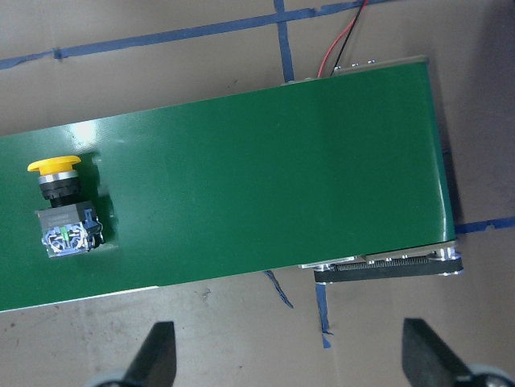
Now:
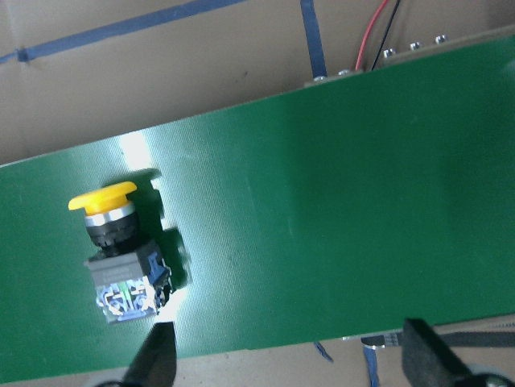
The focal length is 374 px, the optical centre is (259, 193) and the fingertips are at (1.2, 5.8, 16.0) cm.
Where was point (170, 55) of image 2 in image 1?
[177, 63]
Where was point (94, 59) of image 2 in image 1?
[117, 61]
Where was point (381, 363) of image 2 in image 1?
[329, 307]
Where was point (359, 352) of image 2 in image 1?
[313, 297]
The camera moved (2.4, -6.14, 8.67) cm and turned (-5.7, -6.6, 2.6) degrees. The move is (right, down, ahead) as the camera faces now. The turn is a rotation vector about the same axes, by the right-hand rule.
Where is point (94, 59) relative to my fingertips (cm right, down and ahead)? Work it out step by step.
In image 1: (117, 61)
Lens distortion: small
With the camera's turn undone = (117, 61) rotated by (5.7, 6.6, -2.6) degrees = (153, 29)
Disparity in x = 153 − 94 = 59 px
Pixels from centre = 153 − 259 = -106 px
Depth = (focal length × move right − pixels from centre × move ahead) / disparity = (374 × 2.4 − (-106) × 8.67) / 59 = (897.6 − (-919.02)) / 59 = 1816.62 / 59 = 30.8 cm
Right of the camera = (x − centre x) × depth / focal length = (94 − 259) × 30.8 / 374 = -13.6 cm
Down from the camera = (y − centre y) × depth / focal length = (59 − 193) × 30.8 / 374 = -11.0 cm
From the fingertips = (right, down, depth) − fingertips = (-13.6, -11.0, 30.8) − (1.2, 5.8, 16.0) = (-14.8, -16.8, 14.8) cm
If I closed now, would that point be between the fingertips? no
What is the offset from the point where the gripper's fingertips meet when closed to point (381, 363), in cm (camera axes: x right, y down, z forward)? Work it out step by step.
In image 1: (329, 307)
Lens distortion: small
With the camera's turn undone = (329, 307) rotated by (5.7, 6.6, -2.6) degrees = (377, 266)
Disparity in y = 266 − 363 = -97 px
Pixels from centre = 266 − 193 = 73 px
Depth = (focal length × move down − pixels from centre × move ahead) / disparity = (374 × (-6.14) − 73 × 8.67) / (-97) = (-2296.36 − 632.91) / (-97) = -2929.27 / (-97) = 30.2 cm
Right of the camera = (x − centre x) × depth / focal length = (381 − 259) × 30.2 / 374 = 9.9 cm
Down from the camera = (y − centre y) × depth / focal length = (363 − 193) × 30.2 / 374 = 13.7 cm
From the fingertips = (right, down, depth) − fingertips = (9.9, 13.7, 30.2) − (1.2, 5.8, 16.0) = (8.7, 7.9, 14.2) cm
If I closed now, would that point be between the fingertips? no
